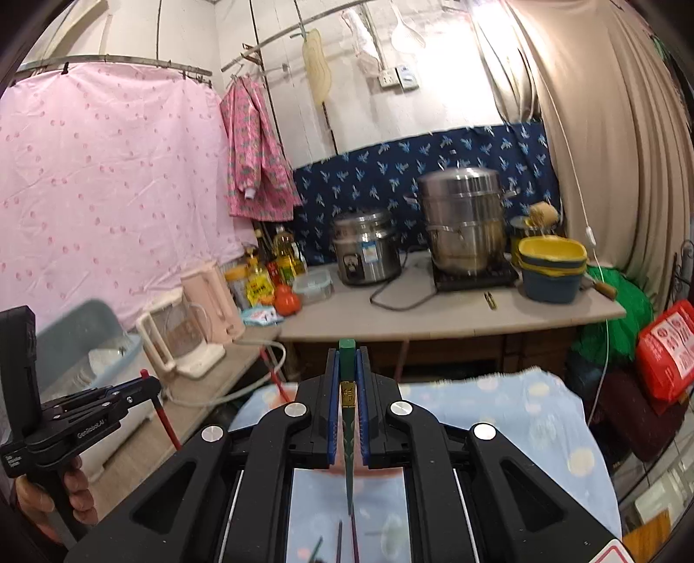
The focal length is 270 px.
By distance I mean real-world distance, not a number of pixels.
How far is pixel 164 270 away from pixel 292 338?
534 millimetres

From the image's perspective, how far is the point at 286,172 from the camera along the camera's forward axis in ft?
3.62

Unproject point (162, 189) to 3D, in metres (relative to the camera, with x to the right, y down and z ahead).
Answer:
(-0.695, -0.379, 0.774)

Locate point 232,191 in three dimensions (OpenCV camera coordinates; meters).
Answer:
(-0.500, -0.429, 1.025)

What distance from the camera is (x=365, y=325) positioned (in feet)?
2.48

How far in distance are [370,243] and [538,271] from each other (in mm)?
561

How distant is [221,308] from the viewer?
70.9 centimetres

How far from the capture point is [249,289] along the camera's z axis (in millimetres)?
1000

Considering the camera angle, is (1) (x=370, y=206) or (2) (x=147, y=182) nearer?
(2) (x=147, y=182)

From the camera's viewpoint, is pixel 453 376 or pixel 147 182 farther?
pixel 453 376

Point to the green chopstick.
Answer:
(348,428)

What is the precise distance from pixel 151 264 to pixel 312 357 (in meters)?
0.68

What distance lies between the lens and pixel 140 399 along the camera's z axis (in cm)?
16.0

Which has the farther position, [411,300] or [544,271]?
[411,300]

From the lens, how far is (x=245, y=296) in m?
1.01

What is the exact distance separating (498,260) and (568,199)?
1.408 feet

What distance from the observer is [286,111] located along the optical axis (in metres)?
1.14

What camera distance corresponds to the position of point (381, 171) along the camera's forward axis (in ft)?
3.49
